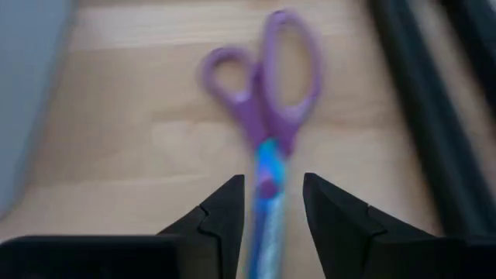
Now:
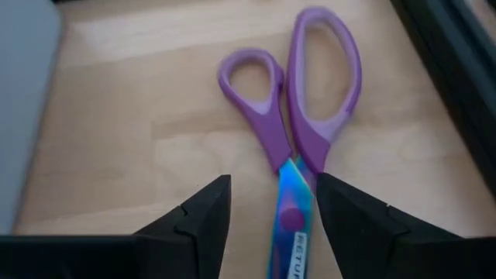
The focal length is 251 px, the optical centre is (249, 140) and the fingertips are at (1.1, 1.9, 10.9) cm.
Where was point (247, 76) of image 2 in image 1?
[226, 71]
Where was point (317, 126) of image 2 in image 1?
[285, 117]
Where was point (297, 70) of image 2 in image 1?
[268, 68]
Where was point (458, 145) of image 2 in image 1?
[409, 145]
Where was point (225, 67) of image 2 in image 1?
[208, 64]
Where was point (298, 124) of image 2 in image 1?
[270, 115]
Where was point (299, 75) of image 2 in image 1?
[270, 72]
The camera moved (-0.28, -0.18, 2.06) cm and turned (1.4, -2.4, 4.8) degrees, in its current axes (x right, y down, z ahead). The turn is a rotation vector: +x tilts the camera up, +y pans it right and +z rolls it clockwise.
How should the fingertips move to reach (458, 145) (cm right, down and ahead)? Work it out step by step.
In image 1: (409, 145)
Lens distortion: small
With the camera's turn undone = (409, 145) rotated by (-1.4, 2.4, -4.8) degrees = (424, 137)
Shift in x = 424 - 458 = -34 px
Pixels from centre = 424 - 249 = 175 px
Depth = (focal length × move right - pixels from centre × move ahead) / shift = (251 × (-0.28) - 175 × 2.06) / (-34) = (-70.28 - 360.5) / (-34) = -430.78 / (-34) = 12.7 cm
Right of the camera ≈ 10.8 cm
Down from the camera ≈ 0.2 cm
From the fingertips = (right, down, depth) - fingertips = (10.8, 0.2, 12.7) - (1.1, 1.9, 10.9) = (9.7, -1.7, 1.8) cm
Between the fingers? no
